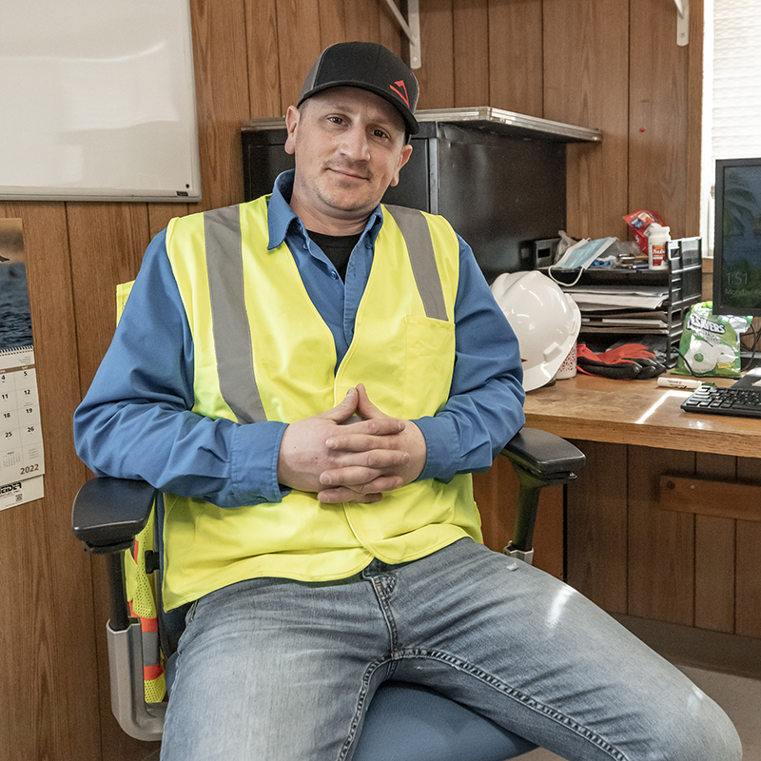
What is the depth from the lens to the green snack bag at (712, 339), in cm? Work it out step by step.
Opposite edges: (711, 302), (695, 376)
Physical size across the line of sight ~ 16.9 cm
Size in pixels = sqrt((711 - 695)**2 + (376 - 302)**2) = 76 px
Focal length ~ 850 px
Distance from the camera = focal length * physical size / size in pixels = 850 * 16.9 / 76 = 189.0 cm
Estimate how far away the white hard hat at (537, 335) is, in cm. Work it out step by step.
Opposite edges: (505, 273), (542, 386)
Physical size across the line of sight ~ 26.1 cm
Size in pixels = sqrt((542 - 505)**2 + (386 - 273)**2) = 119 px
Distance from the camera = focal length * physical size / size in pixels = 850 * 26.1 / 119 = 186.4 cm
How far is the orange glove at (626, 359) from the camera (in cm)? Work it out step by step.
Opposite edges: (576, 361), (663, 361)
Physical size across the line of sight ~ 19.9 cm
Size in pixels = 663 - 576 = 87 px
Distance from the camera = focal length * physical size / size in pixels = 850 * 19.9 / 87 = 194.4 cm
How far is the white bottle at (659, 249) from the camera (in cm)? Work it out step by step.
Opposite edges: (657, 223), (660, 270)
Physical size across the line of sight ~ 11.4 cm
Size in pixels = sqrt((660 - 657)**2 + (270 - 223)**2) = 47 px
Distance from the camera = focal length * physical size / size in pixels = 850 * 11.4 / 47 = 206.2 cm
